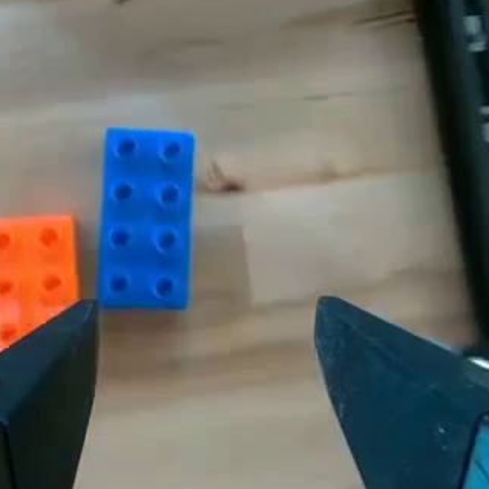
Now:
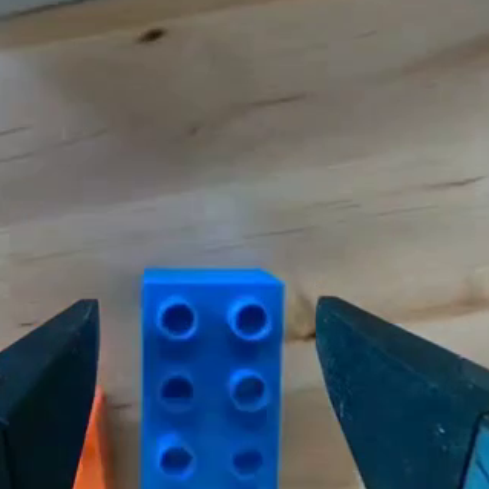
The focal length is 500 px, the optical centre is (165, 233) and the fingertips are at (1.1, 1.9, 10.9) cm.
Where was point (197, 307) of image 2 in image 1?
[139, 143]
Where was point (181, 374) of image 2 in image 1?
[126, 182]
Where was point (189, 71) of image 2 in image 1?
[146, 21]
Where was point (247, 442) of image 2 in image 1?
[167, 229]
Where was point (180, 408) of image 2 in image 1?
[124, 204]
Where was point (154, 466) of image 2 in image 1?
[106, 241]
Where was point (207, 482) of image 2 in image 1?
[141, 253]
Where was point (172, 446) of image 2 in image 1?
[117, 229]
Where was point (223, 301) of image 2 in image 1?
[155, 140]
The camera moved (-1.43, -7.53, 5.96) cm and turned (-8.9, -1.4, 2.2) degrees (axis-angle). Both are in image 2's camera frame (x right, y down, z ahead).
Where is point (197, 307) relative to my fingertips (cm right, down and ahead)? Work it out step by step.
Match in image 1: (139, 143)
Lens distortion: small
With the camera's turn undone = (139, 143) rotated by (8.9, 1.4, -2.2) degrees = (145, 61)
Disparity in y = 61 − 307 = -246 px
Pixels from centre = 61 − 233 = -172 px
Depth = (focal length × move down − pixels from centre × move ahead) ÷ disparity = (500 × (-7.53) − (-172) × 5.96) ÷ (-246) = (-3765 − (-1025.12)) ÷ (-246) = -2739.88 ÷ (-246) = 11.1 cm
Right of the camera = (x − centre x) × depth ÷ focal length = (197 − 165) × 11.1 ÷ 500 = 0.7 cm
Down from the camera = (y − centre y) × depth ÷ focal length = (307 − 233) × 11.1 ÷ 500 = 1.6 cm
From the fingertips = (right, down, depth) − fingertips = (0.7, 1.6, 11.1) − (1.1, 1.9, 10.9) = (-0.4, -0.3, 0.2) cm
If I closed now, would that point be between the fingertips? yes
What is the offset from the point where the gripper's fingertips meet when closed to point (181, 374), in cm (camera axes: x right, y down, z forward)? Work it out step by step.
Match in image 1: (126, 182)
Lens distortion: small
With the camera's turn undone = (126, 182) rotated by (8.9, 1.4, -2.2) degrees = (134, 103)
Disparity in y = 103 − 374 = -271 px
Pixels from centre = 103 − 233 = -130 px
Depth = (focal length × move down − pixels from centre × move ahead) ÷ disparity = (500 × (-7.53) − (-130) × 5.96) ÷ (-271) = (-3765 − (-774.8)) ÷ (-271) = -2990.2 ÷ (-271) = 11.0 cm
Right of the camera = (x − centre x) × depth ÷ focal length = (181 − 165) × 11.0 ÷ 500 = 0.4 cm
Down from the camera = (y − centre y) × depth ÷ focal length = (374 − 233) × 11.0 ÷ 500 = 3.1 cm
From the fingertips = (right, down, depth) − fingertips = (0.4, 3.1, 11.0) − (1.1, 1.9, 10.9) = (-0.7, 1.2, 0.1) cm
If I closed now, would that point be between the fingertips? maybe
